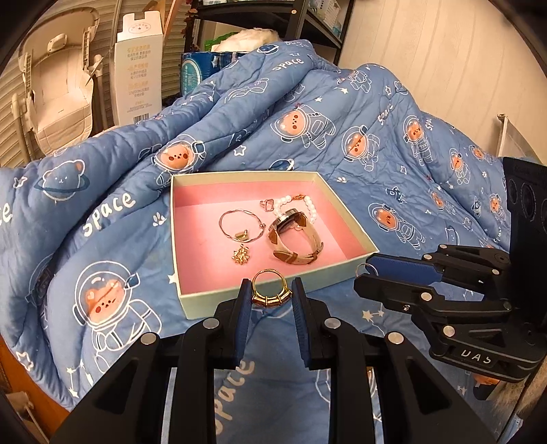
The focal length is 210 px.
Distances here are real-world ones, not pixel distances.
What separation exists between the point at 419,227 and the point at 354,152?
0.651 ft

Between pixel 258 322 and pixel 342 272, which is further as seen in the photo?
pixel 342 272

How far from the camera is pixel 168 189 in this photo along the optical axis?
260 mm

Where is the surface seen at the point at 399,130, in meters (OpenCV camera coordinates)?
(0.302, -0.238, 0.393)

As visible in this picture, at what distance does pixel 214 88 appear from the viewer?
341mm

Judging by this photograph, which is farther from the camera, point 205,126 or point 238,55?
point 238,55

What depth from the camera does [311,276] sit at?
177 millimetres

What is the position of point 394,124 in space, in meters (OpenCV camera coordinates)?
(0.287, -0.250, 0.391)

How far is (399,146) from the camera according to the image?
0.415 metres

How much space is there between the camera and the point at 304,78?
0.357m

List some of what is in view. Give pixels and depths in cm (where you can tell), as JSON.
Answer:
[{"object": "watch", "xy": [294, 239], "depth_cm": 25.9}, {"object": "gold ring", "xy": [270, 290]}]

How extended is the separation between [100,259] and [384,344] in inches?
9.01

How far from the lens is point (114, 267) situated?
0.158 meters

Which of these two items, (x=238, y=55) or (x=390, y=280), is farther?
(x=238, y=55)

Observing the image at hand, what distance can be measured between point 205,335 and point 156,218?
197mm

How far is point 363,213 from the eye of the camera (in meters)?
0.325

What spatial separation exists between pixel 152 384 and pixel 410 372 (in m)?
0.089

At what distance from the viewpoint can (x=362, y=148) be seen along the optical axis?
1.243ft
